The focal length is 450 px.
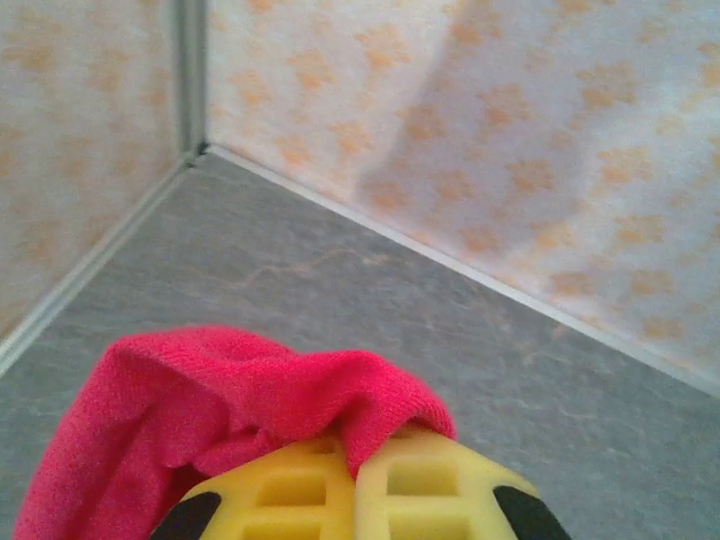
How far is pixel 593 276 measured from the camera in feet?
1.980

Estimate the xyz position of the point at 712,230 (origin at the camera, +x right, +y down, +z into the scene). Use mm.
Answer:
(389, -44, 499)

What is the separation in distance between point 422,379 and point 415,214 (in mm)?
228

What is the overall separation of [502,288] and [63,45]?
56.6 centimetres

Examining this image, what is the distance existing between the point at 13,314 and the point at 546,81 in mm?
577

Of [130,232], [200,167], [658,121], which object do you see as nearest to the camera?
[658,121]

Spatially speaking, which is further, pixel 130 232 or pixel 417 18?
pixel 130 232

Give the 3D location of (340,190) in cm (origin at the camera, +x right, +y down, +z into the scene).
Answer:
(-2.8, -11.3, 63.9)

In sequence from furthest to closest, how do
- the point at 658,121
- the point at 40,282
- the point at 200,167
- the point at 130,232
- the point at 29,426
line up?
the point at 200,167
the point at 130,232
the point at 40,282
the point at 658,121
the point at 29,426

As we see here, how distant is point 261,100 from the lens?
573 millimetres

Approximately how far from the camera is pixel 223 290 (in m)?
0.519

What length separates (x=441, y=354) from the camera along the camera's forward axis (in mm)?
554

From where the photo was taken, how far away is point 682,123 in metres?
0.429

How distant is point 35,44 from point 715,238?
2.254 feet

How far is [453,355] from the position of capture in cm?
55.8

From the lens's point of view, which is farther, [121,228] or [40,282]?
[121,228]

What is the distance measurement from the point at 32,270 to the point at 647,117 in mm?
638

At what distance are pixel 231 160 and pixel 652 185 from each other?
20.39 inches

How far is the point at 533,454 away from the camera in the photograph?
0.517 meters

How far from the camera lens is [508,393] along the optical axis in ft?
1.805

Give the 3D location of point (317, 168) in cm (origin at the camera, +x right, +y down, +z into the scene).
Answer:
(-5.9, -14.1, 62.7)

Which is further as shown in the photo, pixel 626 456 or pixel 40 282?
pixel 626 456

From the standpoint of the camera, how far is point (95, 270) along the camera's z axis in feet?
1.607
